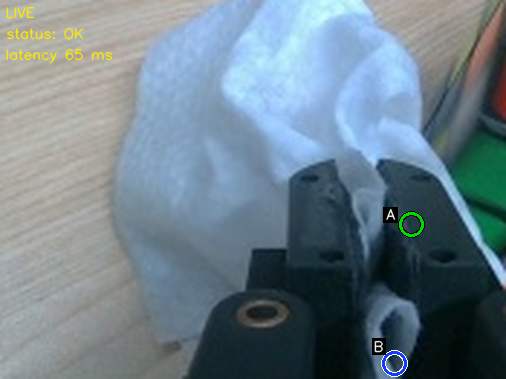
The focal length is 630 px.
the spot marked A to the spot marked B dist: 0.7 in.
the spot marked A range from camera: 3.0 in.
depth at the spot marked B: 3.0 in.
